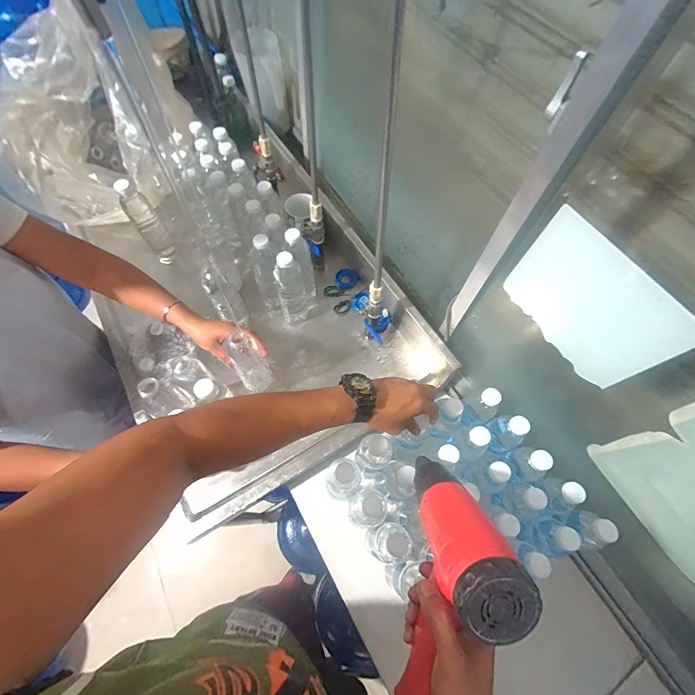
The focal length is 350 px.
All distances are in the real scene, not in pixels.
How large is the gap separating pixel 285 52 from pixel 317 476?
113.4 cm

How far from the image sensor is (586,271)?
1.456ft

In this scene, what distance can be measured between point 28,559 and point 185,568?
1511mm

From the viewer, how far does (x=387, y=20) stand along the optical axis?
0.811m

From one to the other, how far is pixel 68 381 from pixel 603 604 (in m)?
1.183

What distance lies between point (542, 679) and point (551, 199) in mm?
835

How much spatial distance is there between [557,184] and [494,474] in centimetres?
42.3

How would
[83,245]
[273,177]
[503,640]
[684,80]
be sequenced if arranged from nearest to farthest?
[503,640] → [684,80] → [83,245] → [273,177]

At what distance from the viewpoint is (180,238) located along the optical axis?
3.113 ft

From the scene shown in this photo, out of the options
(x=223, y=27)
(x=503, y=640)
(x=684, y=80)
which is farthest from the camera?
(x=223, y=27)

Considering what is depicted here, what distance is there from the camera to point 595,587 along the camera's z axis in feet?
2.294

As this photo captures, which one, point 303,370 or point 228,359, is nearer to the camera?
point 228,359

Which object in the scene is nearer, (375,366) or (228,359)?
(228,359)

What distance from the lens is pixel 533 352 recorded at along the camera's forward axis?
24.97 inches

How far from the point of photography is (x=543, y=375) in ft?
2.066

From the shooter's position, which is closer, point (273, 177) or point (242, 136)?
point (273, 177)

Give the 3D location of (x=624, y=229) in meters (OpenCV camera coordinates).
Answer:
(0.485, -0.205, 0.614)

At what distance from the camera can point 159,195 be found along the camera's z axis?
36.11 inches

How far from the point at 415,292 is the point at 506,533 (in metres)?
0.552

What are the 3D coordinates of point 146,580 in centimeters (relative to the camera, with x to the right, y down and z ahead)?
(-81.3, 94.0, 139.9)

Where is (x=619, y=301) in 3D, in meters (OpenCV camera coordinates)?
(0.330, -0.055, 0.425)

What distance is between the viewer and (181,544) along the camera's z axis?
147.4 centimetres

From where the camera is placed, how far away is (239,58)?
3.262 feet
